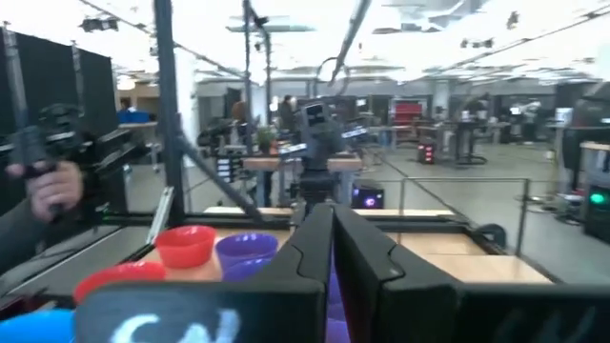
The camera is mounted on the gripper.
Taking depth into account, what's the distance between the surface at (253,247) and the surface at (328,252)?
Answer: Approximately 69.8 centimetres.
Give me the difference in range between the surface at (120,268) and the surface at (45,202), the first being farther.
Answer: Approximately 7.8 centimetres.
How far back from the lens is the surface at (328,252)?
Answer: Approximately 7.2 centimetres.
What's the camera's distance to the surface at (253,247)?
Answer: Approximately 73.8 centimetres.
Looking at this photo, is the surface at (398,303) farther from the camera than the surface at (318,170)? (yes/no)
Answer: No.
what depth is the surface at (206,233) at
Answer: Approximately 79.1 centimetres.
